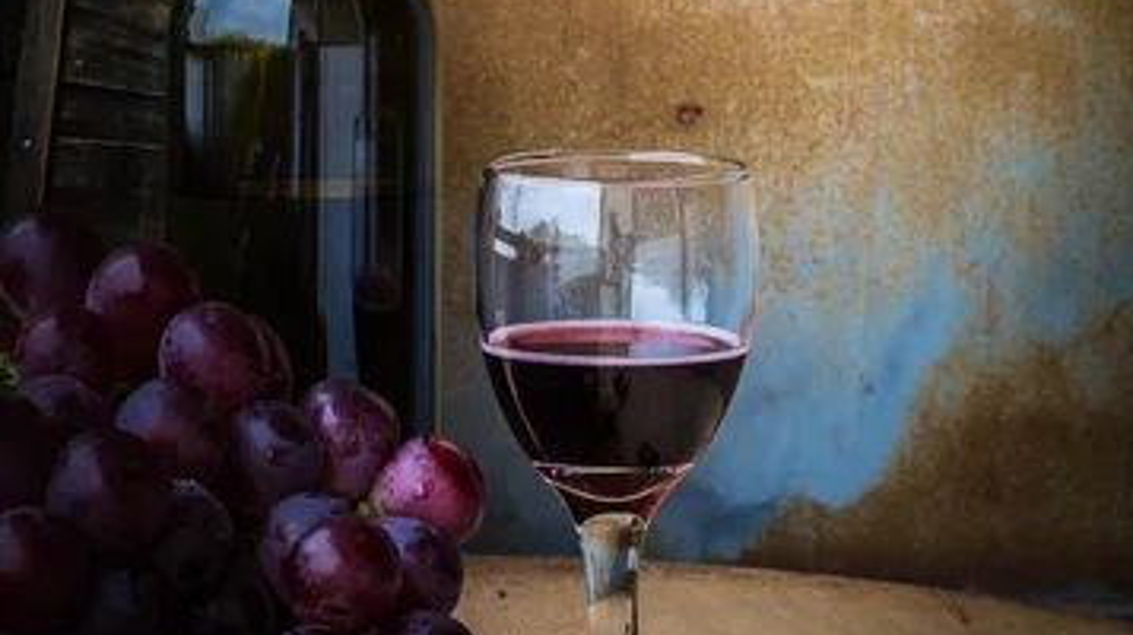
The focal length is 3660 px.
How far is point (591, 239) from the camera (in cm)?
87.5
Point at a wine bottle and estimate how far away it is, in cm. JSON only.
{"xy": [309, 58], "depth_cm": 104.7}
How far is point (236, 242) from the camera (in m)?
1.017
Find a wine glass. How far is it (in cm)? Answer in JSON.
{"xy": [617, 392], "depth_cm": 87.2}
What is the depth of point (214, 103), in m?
1.047
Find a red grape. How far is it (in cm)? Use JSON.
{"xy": [141, 300], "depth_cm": 83.7}
